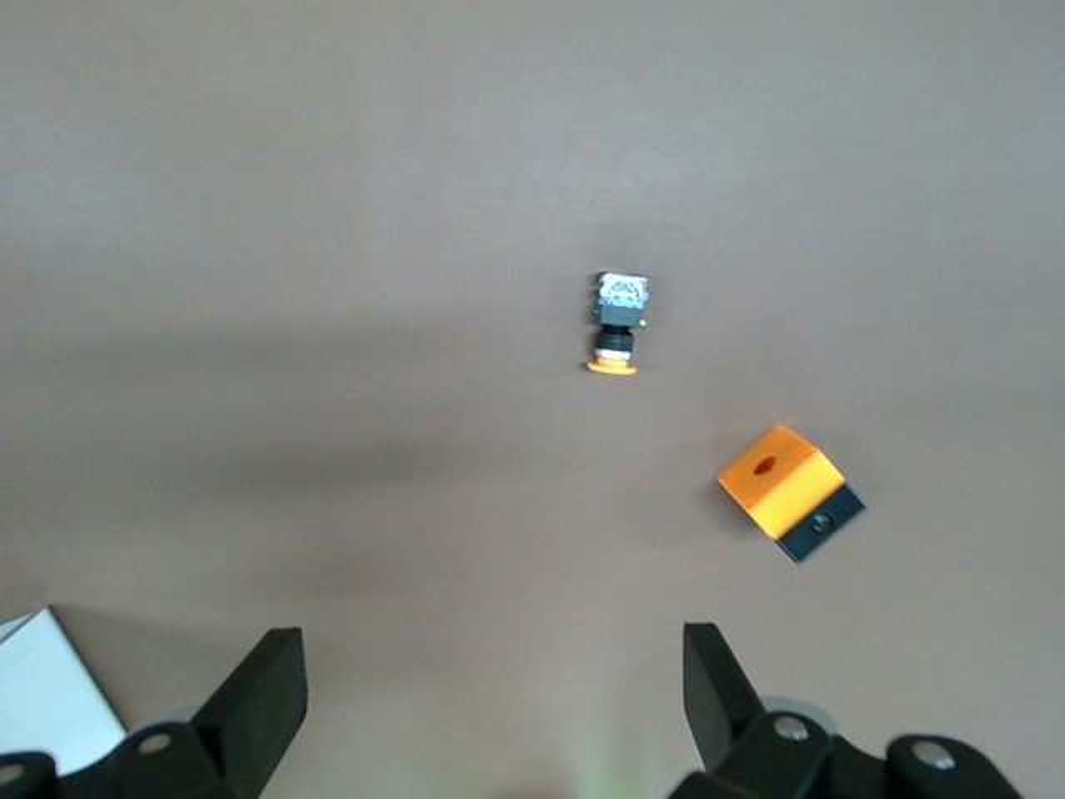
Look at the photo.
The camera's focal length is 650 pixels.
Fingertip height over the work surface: 37.1 centimeters
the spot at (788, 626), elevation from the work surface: 0.0 centimeters
